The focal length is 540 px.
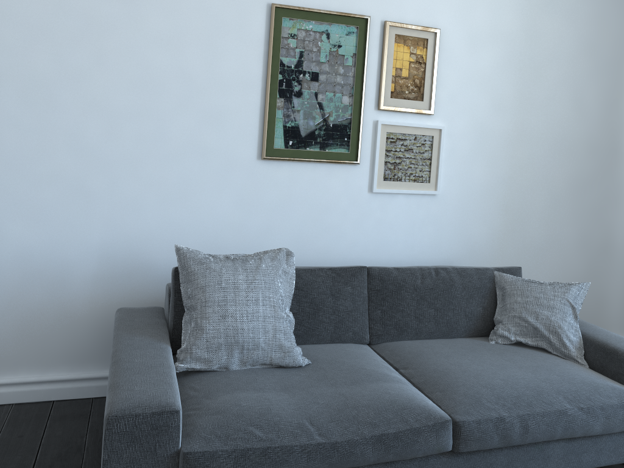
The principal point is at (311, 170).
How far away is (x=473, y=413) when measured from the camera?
1.97 metres

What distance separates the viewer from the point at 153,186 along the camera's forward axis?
105 inches

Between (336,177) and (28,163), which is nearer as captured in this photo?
(28,163)

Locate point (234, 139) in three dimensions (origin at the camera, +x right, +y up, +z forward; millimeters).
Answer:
(-400, 157, 2785)

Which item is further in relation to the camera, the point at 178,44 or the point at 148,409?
the point at 178,44

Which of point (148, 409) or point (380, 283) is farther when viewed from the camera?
point (380, 283)

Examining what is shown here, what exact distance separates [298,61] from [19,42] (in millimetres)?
1333

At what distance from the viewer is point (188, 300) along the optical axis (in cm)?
220

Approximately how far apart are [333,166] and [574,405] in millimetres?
1571

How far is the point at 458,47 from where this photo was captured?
317 cm

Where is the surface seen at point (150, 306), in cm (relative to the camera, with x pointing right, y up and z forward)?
(-77, -65, 255)

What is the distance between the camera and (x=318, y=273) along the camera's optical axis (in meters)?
2.59

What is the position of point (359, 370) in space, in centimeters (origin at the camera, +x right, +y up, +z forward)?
(20, -83, 222)

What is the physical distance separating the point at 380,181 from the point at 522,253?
1111 millimetres

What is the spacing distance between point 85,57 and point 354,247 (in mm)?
1709

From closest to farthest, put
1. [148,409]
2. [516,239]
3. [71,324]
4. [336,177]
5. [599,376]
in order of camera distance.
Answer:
[148,409] < [599,376] < [71,324] < [336,177] < [516,239]

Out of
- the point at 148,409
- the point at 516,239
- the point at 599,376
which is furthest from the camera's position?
the point at 516,239

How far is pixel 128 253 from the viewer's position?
2655 millimetres

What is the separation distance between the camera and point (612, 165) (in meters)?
3.59

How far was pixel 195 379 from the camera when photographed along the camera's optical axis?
6.75 ft

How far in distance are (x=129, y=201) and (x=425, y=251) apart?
1696 mm

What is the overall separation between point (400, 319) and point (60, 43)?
6.87 feet

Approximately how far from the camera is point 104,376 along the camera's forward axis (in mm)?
2632
